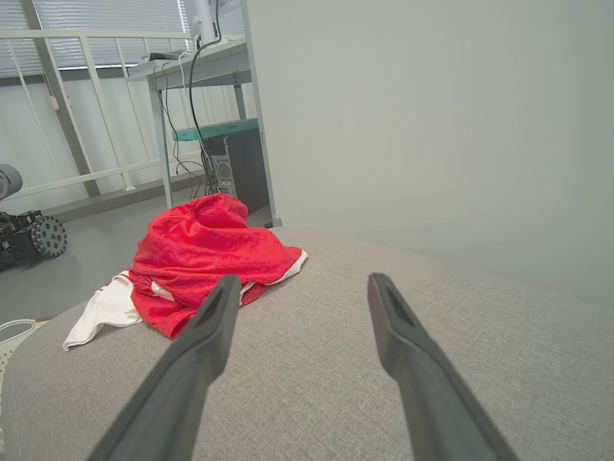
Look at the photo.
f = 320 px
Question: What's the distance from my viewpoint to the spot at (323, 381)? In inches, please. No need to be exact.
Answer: 10 inches or so.

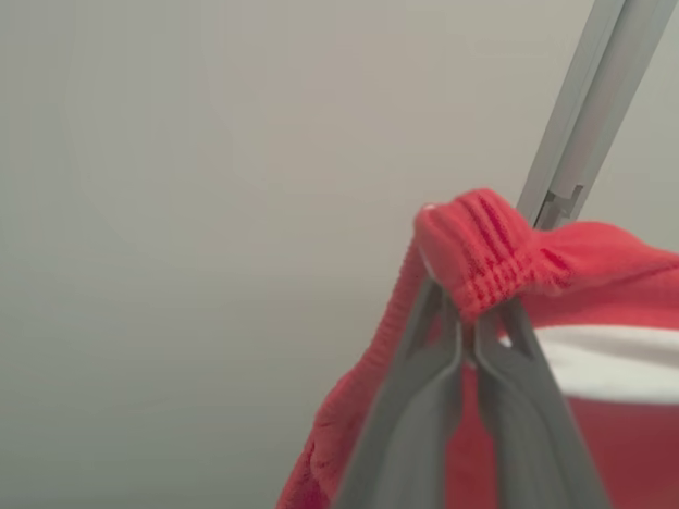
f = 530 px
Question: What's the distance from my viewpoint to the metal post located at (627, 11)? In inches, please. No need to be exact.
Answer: 14 inches or so.

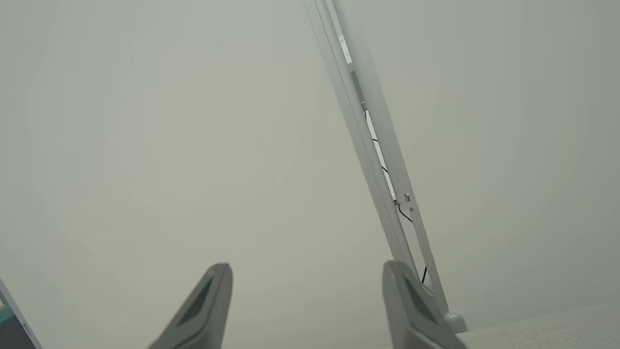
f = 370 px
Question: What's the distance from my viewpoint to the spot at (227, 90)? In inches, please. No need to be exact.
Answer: 29 inches or so.

